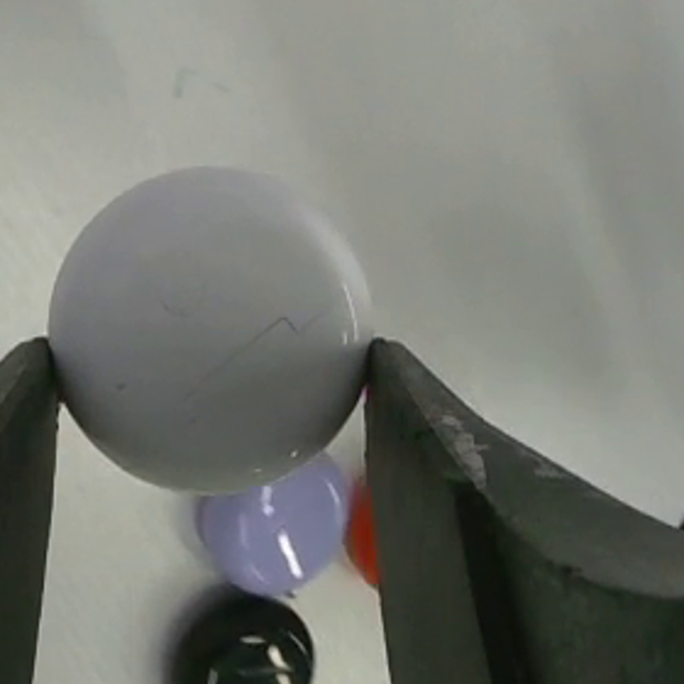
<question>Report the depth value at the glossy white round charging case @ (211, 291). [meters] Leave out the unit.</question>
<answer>0.134</answer>
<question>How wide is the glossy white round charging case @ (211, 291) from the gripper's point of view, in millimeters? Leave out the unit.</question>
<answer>47</answer>
